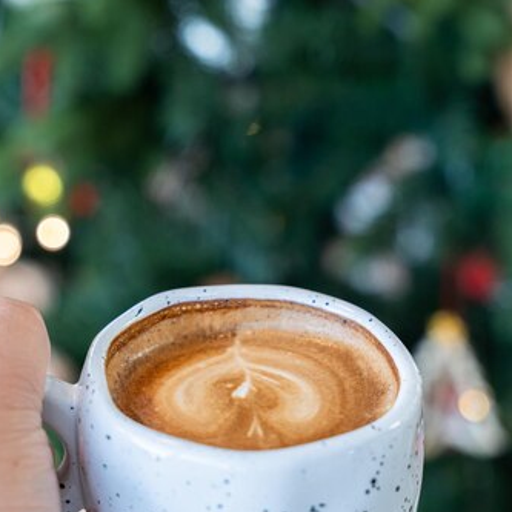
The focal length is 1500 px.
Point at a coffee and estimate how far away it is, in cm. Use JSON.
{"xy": [251, 374], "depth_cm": 40.6}
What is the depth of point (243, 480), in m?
0.351
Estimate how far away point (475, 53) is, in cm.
59.2
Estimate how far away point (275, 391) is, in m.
0.396
